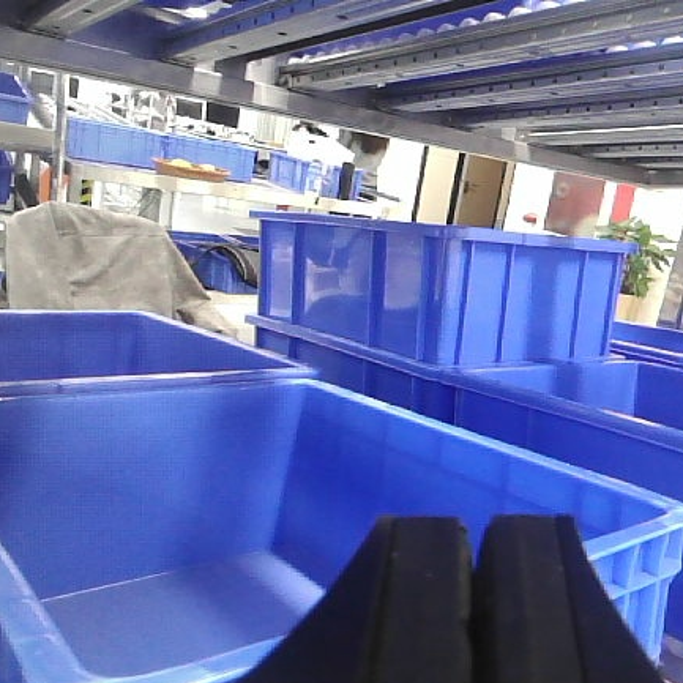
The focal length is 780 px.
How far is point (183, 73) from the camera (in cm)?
93.2
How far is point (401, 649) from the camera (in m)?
0.09
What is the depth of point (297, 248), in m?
1.02
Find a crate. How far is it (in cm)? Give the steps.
Pixel: (442, 295)
Endpoints: (431, 362), (442, 225)
Apparent size = sqrt((442 - 431)^2 + (362 - 225)^2) = 137 px
True size ≈ 15.1 cm
Depth = focal length * true size / apparent size = 780 * 15.1 / 137 = 86.0 cm
